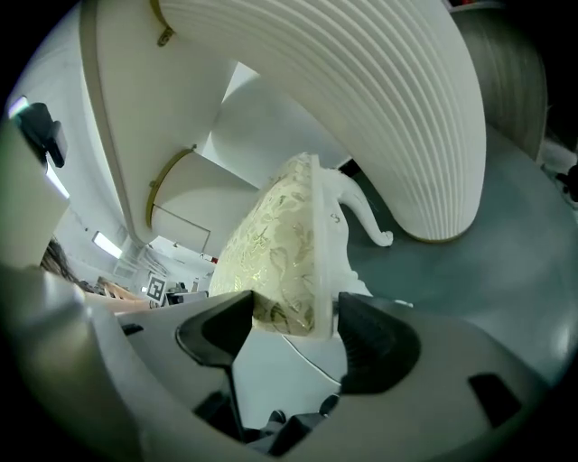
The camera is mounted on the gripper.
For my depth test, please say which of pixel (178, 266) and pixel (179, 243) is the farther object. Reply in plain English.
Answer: Pixel (178, 266) is more distant.
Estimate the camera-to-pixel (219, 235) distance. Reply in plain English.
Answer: About 45.3 cm.
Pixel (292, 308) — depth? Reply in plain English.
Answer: Maybe 8.0 cm.
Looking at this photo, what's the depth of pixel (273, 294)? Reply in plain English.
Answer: 8.8 cm from the camera.
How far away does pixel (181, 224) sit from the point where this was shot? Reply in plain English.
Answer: Pixel (181, 224) sits about 38.9 cm away.
